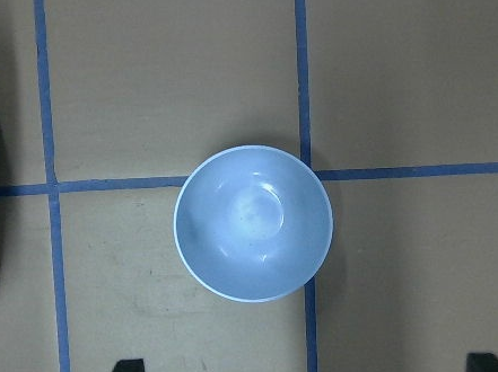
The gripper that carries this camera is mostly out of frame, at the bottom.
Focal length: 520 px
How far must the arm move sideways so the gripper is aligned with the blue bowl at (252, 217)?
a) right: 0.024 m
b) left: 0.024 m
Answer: b) left: 0.024 m
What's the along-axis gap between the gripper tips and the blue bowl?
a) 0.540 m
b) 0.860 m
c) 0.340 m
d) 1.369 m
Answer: c) 0.340 m
